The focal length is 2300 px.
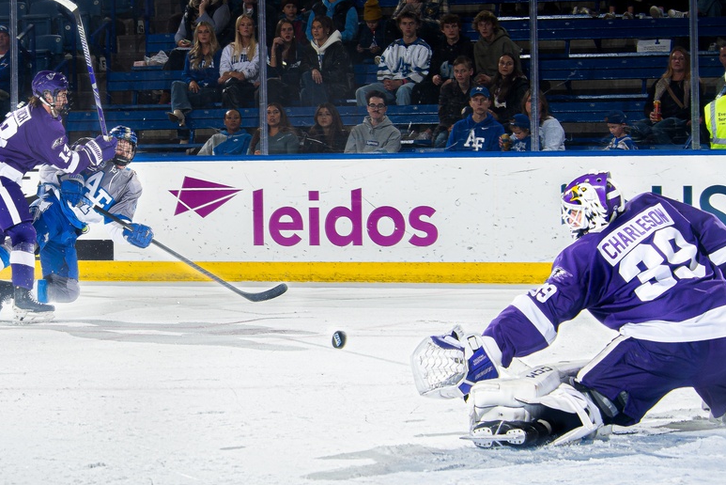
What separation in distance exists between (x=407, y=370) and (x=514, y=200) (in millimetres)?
6714

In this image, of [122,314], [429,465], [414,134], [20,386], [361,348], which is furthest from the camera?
[414,134]

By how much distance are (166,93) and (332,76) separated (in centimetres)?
152

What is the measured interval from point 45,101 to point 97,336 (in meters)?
2.24

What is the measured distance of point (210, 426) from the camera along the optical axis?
8155 mm

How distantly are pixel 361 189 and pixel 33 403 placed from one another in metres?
8.65

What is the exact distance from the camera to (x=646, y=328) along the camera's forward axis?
278 inches

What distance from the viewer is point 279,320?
14.0m

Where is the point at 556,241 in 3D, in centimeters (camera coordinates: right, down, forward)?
(141, -1, 1675)

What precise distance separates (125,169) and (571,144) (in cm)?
329

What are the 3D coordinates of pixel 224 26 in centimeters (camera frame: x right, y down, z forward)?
(-109, -170, 1816)

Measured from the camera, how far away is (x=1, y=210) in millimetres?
14295

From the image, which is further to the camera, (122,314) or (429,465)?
(122,314)

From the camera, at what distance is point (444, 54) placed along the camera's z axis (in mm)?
17344

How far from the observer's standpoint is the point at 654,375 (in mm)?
7107

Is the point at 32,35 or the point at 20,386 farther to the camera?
the point at 32,35

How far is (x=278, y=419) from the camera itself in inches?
329

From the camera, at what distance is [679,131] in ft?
54.1

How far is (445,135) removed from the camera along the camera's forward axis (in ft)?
56.7

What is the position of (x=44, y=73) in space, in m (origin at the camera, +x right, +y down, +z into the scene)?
(-2.00, -1.06, 14.44)

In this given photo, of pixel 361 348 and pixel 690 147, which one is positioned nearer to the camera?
pixel 361 348

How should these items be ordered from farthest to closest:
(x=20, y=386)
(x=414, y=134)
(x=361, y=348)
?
(x=414, y=134) > (x=361, y=348) > (x=20, y=386)

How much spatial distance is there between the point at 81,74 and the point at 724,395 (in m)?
11.5
